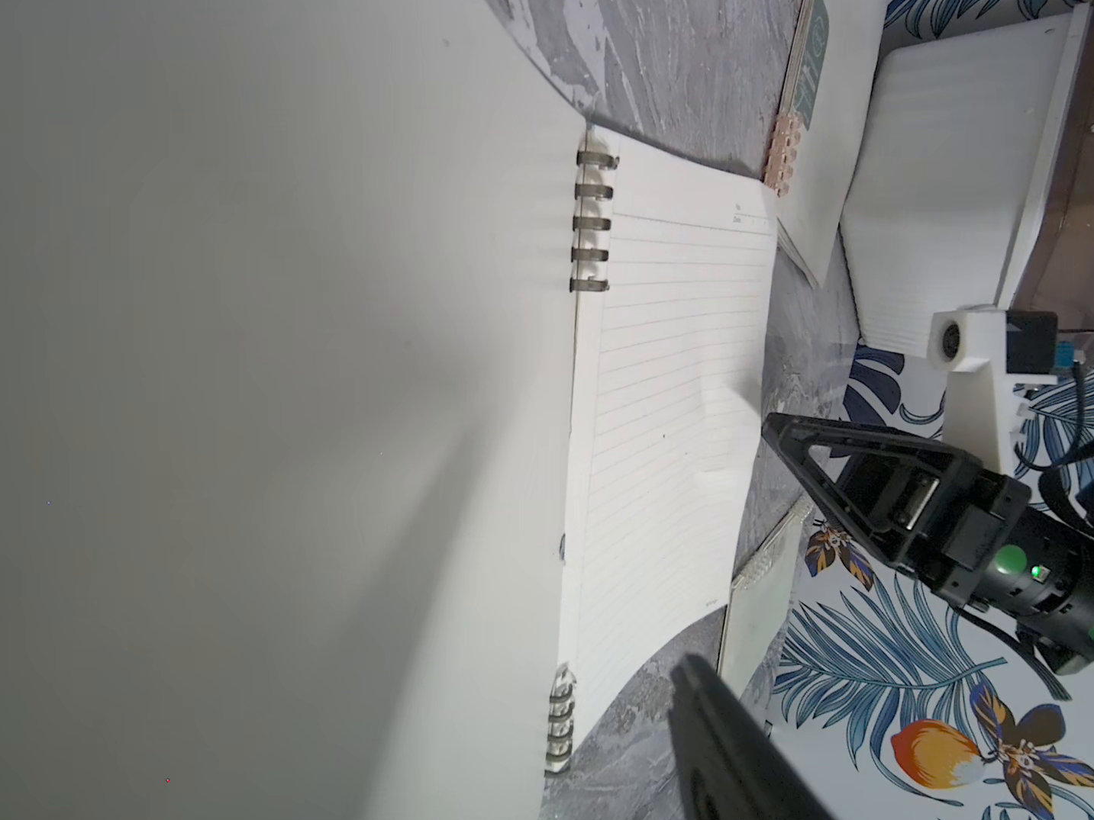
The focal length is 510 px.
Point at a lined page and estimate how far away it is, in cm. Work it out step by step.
Location: (670, 336)
Opposite edges: (645, 661), (686, 161)
Apparent size = sqrt((686 - 645)^2 + (661 - 161)^2) = 502 px
Real size: about 26.0 cm
Distance = focal length * real size / apparent size = 510 * 26.0 / 502 = 26.4 cm
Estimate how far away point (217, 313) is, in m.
0.10
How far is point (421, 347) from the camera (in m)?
0.14
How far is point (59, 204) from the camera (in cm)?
8.1
